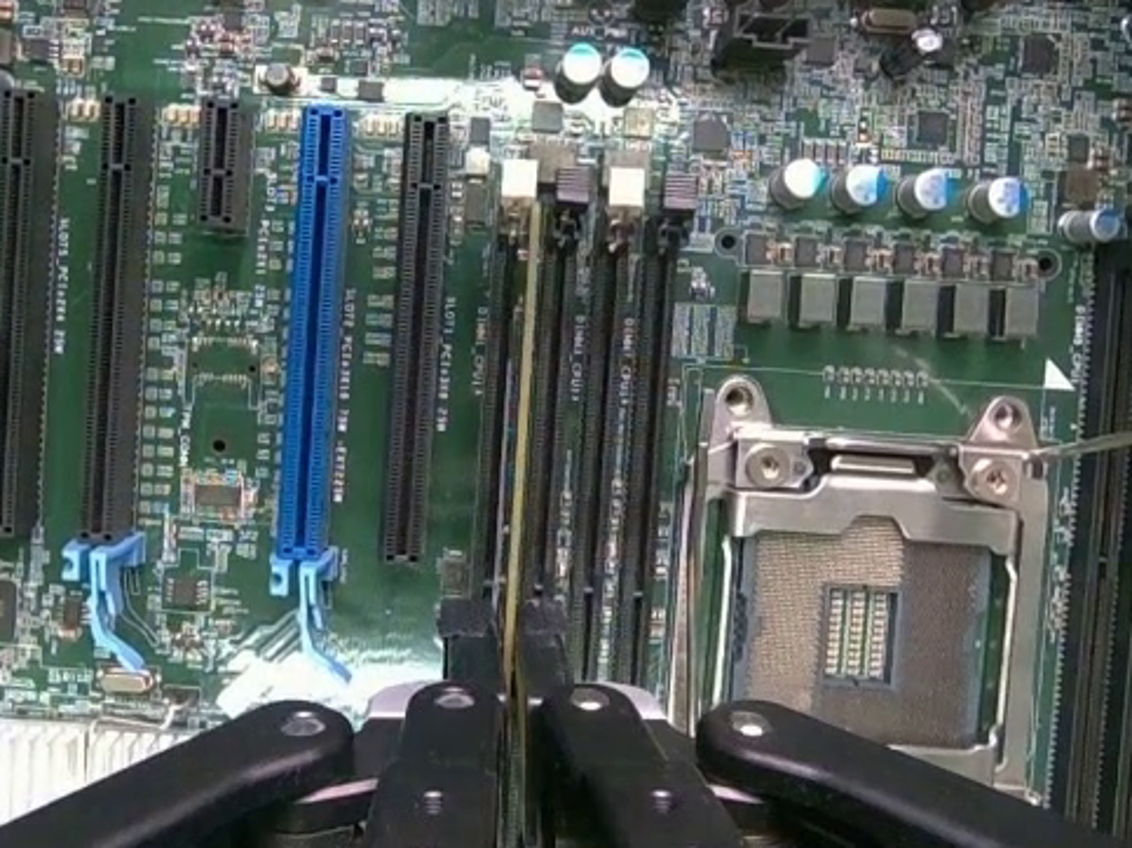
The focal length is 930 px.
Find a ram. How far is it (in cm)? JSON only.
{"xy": [519, 455], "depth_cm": 18.3}
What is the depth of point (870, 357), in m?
0.192
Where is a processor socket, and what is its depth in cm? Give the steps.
Location: (875, 605)
Edge pixels: (715, 573), (1042, 596)
Apparent size = sqrt((1042 - 715)**2 + (596 - 573)**2) = 328 px
True size ~ 7.0 cm
Depth = focal length * true size / apparent size = 930 * 7.0 / 328 = 19.8 cm
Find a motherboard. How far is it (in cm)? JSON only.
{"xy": [251, 397], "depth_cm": 19.4}
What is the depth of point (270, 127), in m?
0.192
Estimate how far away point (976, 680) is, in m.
0.192
